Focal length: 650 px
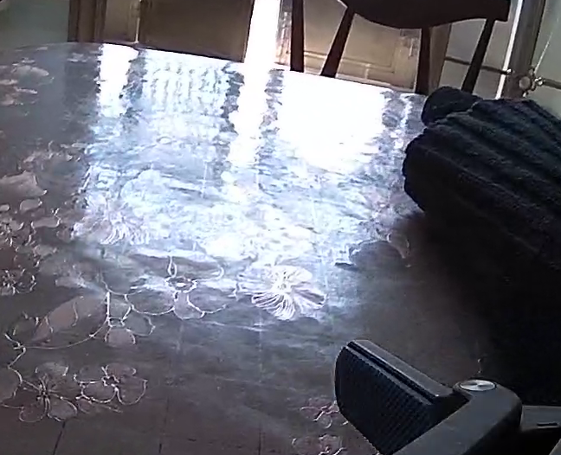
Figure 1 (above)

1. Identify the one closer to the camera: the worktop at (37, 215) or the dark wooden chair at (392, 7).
The worktop.
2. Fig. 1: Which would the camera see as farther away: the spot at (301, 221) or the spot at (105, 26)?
The spot at (105, 26).
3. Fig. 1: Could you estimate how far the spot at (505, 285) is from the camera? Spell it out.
Thirty centimetres.
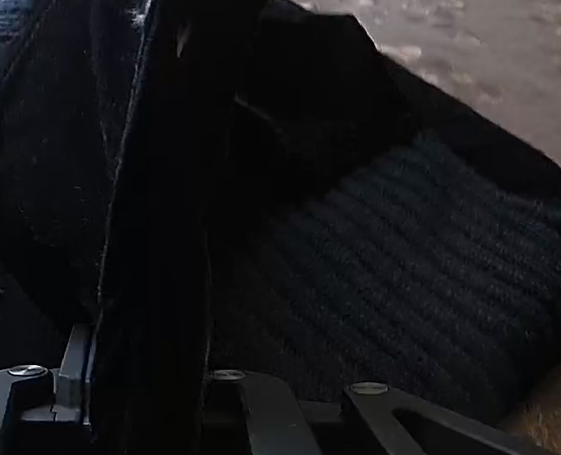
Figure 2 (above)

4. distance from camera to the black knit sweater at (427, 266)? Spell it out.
Thirty centimetres.
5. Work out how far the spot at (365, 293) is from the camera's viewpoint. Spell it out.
Twenty-nine centimetres.
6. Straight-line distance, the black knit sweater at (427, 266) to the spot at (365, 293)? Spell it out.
Four centimetres.
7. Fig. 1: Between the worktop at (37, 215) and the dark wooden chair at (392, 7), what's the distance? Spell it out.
One hundred nine centimetres.
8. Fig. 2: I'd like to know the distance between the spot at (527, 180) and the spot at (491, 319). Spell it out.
Twelve centimetres.
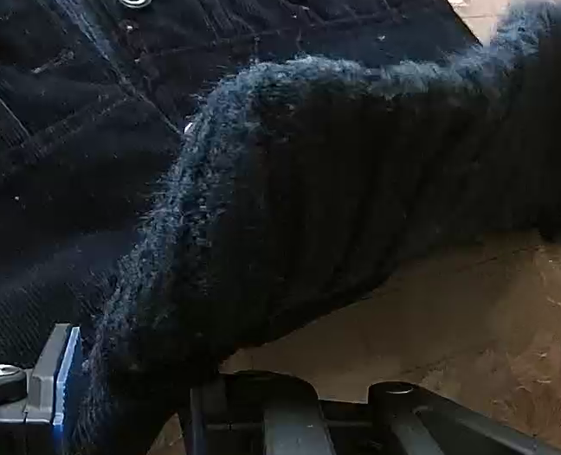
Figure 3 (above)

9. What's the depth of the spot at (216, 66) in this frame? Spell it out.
Twenty-seven centimetres.
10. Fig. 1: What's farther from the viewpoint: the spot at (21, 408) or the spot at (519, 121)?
The spot at (519, 121).
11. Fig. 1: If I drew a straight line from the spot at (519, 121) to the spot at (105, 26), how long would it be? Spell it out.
Two hundred thirty-three centimetres.
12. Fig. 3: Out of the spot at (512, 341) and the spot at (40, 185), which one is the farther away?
The spot at (512, 341).
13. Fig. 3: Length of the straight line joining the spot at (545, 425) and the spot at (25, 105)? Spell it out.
Twenty-five centimetres.
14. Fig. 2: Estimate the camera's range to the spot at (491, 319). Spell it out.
Twenty-seven centimetres.
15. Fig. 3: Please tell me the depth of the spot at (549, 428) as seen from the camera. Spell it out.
Twenty-five centimetres.
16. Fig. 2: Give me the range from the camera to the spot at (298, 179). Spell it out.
Thirty-four centimetres.
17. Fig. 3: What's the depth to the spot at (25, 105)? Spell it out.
Twenty-four centimetres.
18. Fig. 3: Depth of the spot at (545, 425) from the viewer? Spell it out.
Twenty-five centimetres.
